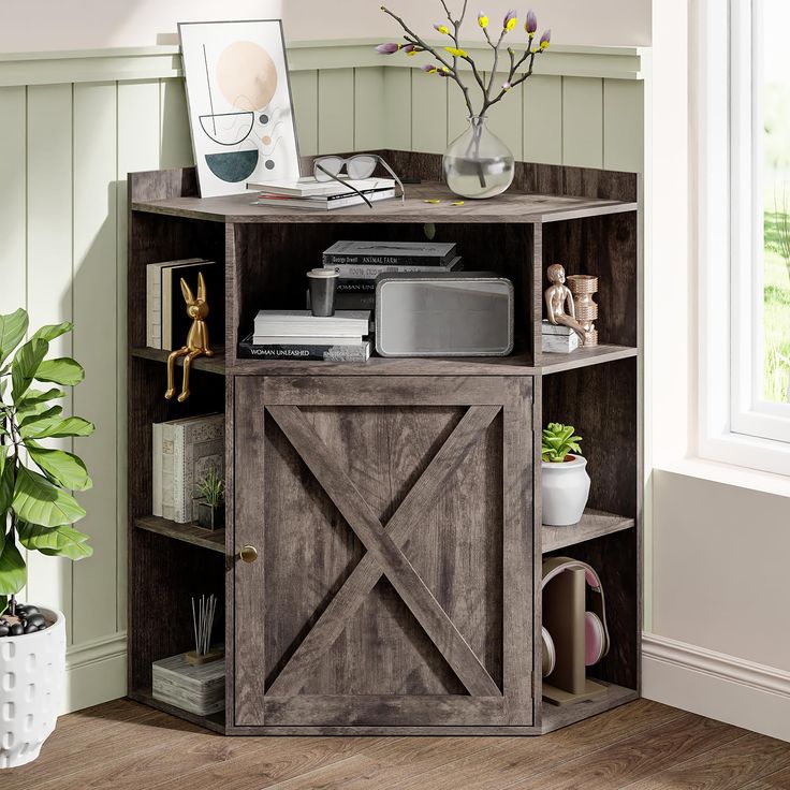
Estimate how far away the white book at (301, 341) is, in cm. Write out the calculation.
Endpoints: (252, 339), (363, 341)
True size: about 23.0 cm
Size in the image = sqrt((363 - 252)^2 + (341 - 339)^2) = 111 px
Focal length: about 2320 px
Depth = focal length * true size / size in the image = 2320 * 23.0 / 111 = 480.7 cm
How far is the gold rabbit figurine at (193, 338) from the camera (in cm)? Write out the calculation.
Endpoints: (202, 272), (180, 403)
True size: about 28.3 cm
Size in the image = sqrt((202 - 180)^2 + (403 - 272)^2) = 133 px
Depth = focal length * true size / size in the image = 2320 * 28.3 / 133 = 493.7 cm
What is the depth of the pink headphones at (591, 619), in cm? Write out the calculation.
Endpoints: (548, 559), (603, 659)
True size: about 25.7 cm
Size in the image = sqrt((603 - 548)^2 + (659 - 559)^2) = 114 px
Depth = focal length * true size / size in the image = 2320 * 25.7 / 114 = 523.0 cm
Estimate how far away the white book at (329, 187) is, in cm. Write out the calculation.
Endpoints: (247, 187), (393, 187)
True size: about 31.1 cm
Size in the image = 393 - 247 = 146 px
Depth = focal length * true size / size in the image = 2320 * 31.1 / 146 = 494.2 cm
